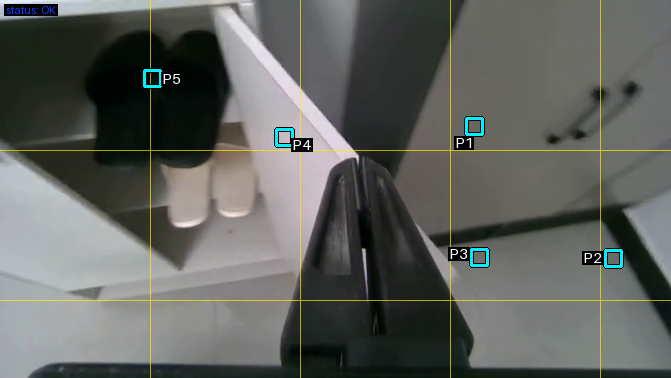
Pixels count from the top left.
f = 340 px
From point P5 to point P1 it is 48.2 centimetres.
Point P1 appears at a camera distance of 52.9 centimetres.
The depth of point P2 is 116.3 centimetres.
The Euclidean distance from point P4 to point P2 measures 135.8 centimetres.
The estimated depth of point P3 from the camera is 113.0 centimetres.
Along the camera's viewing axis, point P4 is 29.2 centimetres out.
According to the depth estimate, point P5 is 49.3 centimetres from the camera.
